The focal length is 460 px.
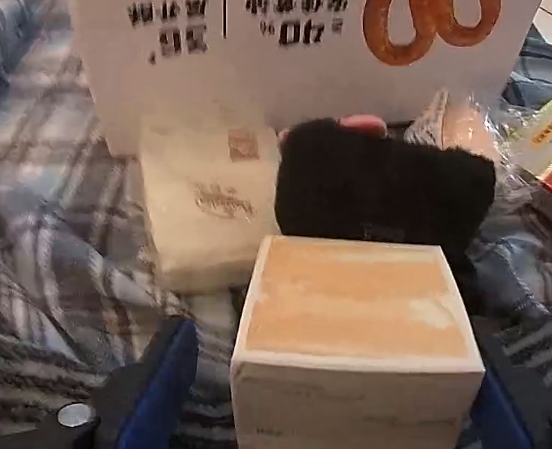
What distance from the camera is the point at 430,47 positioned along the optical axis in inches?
7.61

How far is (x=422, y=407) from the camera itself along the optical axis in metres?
0.089

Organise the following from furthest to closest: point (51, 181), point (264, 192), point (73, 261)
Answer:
point (51, 181)
point (264, 192)
point (73, 261)

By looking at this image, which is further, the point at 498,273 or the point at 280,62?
the point at 280,62

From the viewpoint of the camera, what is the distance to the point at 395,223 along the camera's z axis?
0.133 m

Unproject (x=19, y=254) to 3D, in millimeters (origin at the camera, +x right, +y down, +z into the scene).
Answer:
(-96, 12, 155)

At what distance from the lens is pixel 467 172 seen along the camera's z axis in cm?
13.1

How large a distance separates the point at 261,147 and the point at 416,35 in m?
0.085

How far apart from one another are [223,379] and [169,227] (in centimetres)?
5.4

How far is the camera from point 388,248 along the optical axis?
0.121m

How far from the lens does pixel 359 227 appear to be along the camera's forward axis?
136mm

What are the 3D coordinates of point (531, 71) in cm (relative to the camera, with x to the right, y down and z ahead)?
(18.3, -11.0, 28.5)

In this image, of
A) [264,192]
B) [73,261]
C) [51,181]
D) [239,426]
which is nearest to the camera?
[239,426]

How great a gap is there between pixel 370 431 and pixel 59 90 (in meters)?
0.239

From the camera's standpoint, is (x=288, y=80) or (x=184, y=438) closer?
(x=184, y=438)

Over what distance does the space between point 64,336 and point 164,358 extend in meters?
0.070

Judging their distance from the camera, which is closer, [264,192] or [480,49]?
[264,192]

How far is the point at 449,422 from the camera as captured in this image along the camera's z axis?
9.1 cm

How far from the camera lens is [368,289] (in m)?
0.106

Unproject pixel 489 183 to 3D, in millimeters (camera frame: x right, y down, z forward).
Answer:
(65, -12, 132)

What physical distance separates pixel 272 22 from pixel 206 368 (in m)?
0.129

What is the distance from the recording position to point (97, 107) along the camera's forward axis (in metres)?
0.181
